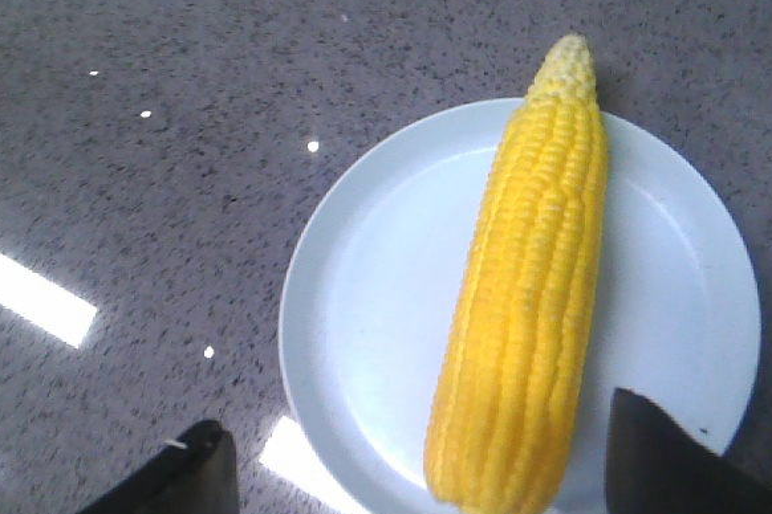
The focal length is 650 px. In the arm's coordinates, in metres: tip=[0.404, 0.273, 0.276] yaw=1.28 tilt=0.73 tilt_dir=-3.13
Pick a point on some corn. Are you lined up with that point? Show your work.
Corn: pixel (506, 399)
Where the gripper would land if it went straight down: (512, 483)
Offset right in the image ≈ 0.001 m
Offset up in the image ≈ 0.025 m
Image right, in the arm's axes = (cos(yaw), sin(yaw)) = (cos(1.28), sin(1.28)) = (0.287, 0.958)
Image up, in the arm's axes = (-sin(yaw), cos(yaw)) = (-0.958, 0.287)
Move = offset right × image right + offset up × image up = 0.001 × (0.287, 0.958) + 0.025 × (-0.958, 0.287) = (-0.024, 0.008) m
Goal = tip + move = (0.404, 0.273) + (-0.024, 0.008) = (0.380, 0.281) m
Length of the move = √((-0.024)² + 0.008²) = 0.025 m
Lined up (within 0.02 m)? 0.025 ≥ 0.02, so no
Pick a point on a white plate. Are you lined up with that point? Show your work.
White plate: pixel (377, 268)
Where the gripper would land if it went straight down: (512, 483)
Offset right in the image ≈ -0.058 m
Offset up in the image ≈ 0.092 m
Image right, in the arm's axes = (cos(yaw), sin(yaw)) = (cos(1.28), sin(1.28)) = (0.287, 0.958)
Image up, in the arm's axes = (-sin(yaw), cos(yaw)) = (-0.958, 0.287)
Move = offset right × image right + offset up × image up = -0.058 × (0.287, 0.958) + 0.092 × (-0.958, 0.287) = (-0.105, -0.029) m
Goal = tip + move = (0.404, 0.273) + (-0.105, -0.029) = (0.299, 0.244) m
Length of the move = √((-0.105)² + (-0.029)²) = 0.109 m
Lined up (within 0.02 m)? 0.109 ≥ 0.02, so no
